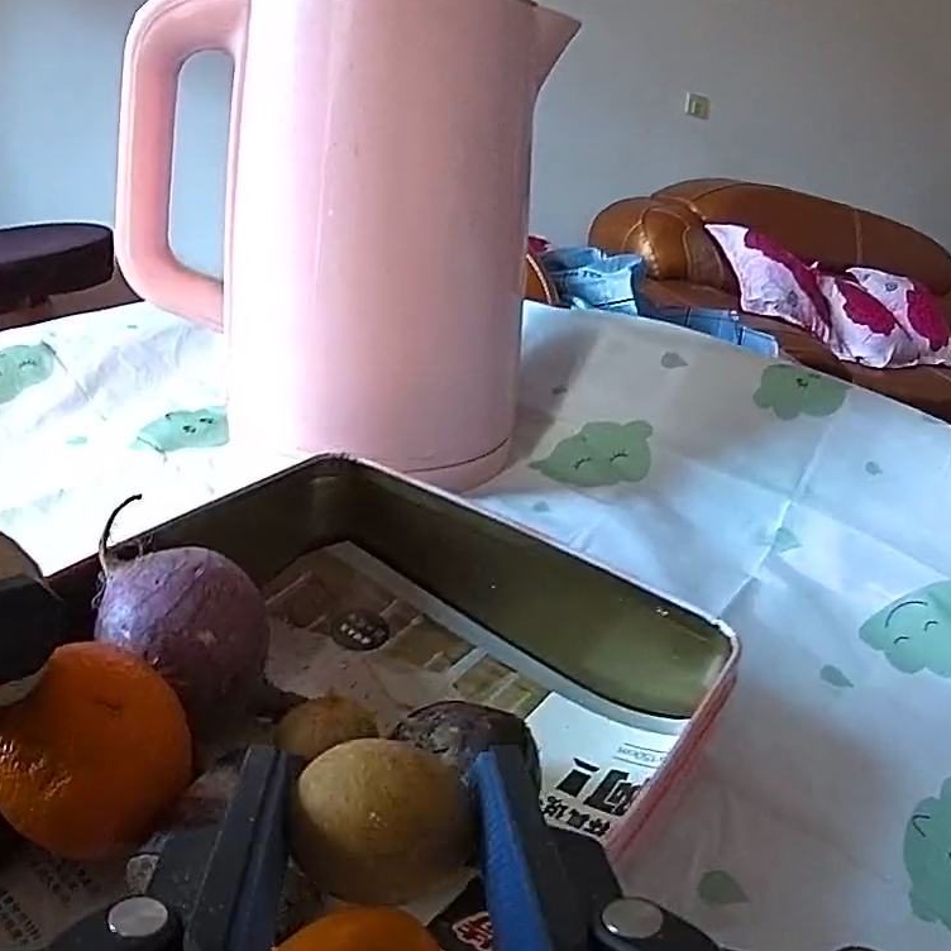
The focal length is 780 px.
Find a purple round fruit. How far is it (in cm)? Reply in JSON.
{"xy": [185, 627], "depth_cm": 18.0}
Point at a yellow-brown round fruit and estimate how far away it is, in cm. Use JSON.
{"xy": [380, 816], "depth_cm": 10.3}
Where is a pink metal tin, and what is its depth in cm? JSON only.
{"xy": [684, 641], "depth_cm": 19.8}
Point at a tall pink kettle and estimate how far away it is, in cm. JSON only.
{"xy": [380, 216], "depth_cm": 27.4}
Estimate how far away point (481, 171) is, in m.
0.27
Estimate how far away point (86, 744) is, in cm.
14.7
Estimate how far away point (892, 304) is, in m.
2.22
